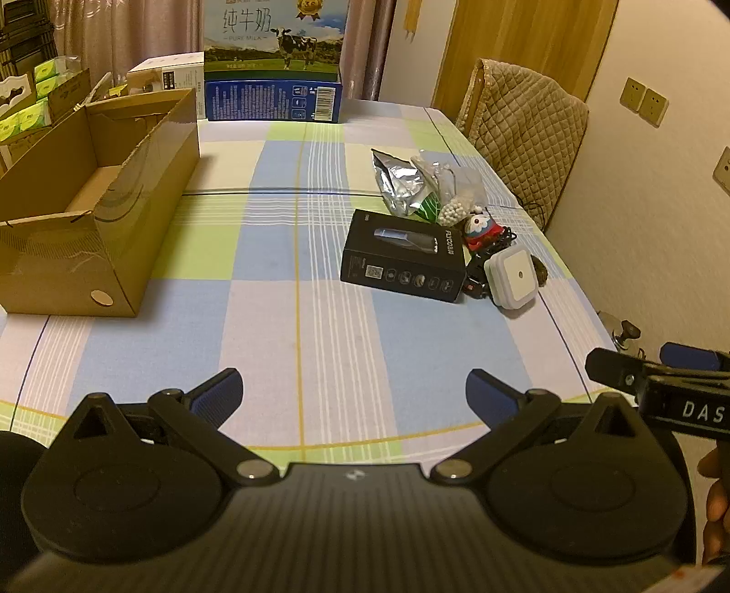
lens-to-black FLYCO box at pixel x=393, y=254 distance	338 millimeters
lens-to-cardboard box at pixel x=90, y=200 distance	400 millimeters
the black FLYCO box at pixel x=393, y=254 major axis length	124 millimeters
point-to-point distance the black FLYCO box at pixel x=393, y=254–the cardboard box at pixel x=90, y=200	468 millimeters
